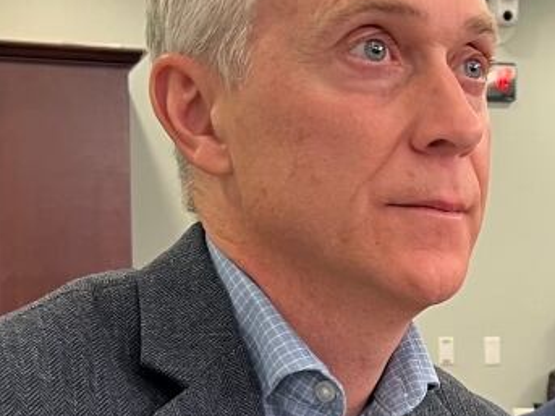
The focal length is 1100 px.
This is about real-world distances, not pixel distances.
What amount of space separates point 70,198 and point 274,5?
364 cm

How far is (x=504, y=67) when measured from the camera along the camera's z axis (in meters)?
5.57

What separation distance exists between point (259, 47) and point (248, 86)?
31 millimetres

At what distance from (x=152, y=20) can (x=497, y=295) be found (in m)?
4.75

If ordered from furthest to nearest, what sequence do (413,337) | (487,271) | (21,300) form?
(487,271), (21,300), (413,337)

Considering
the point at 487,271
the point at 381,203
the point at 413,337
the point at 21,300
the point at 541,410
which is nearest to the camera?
the point at 381,203

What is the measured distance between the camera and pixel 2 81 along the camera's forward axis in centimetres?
432

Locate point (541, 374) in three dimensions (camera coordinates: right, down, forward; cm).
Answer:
(132, 84, 554)

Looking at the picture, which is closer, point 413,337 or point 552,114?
point 413,337

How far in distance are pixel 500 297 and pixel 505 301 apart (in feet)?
0.12

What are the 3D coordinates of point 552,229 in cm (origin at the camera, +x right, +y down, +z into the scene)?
(140, 11, 563)

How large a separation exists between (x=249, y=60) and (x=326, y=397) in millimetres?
270

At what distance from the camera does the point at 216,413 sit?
2.70 ft

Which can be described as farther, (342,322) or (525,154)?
(525,154)

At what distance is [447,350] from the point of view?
5.42 m

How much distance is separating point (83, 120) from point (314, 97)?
12.1 ft

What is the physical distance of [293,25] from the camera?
84 cm

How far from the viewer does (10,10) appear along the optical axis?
192 inches

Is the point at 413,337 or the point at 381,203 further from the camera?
the point at 413,337

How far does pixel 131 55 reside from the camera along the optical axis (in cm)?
444

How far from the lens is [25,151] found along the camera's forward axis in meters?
4.33

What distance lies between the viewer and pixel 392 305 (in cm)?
85

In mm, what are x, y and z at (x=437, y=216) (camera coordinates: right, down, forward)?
(121, 6, 829)
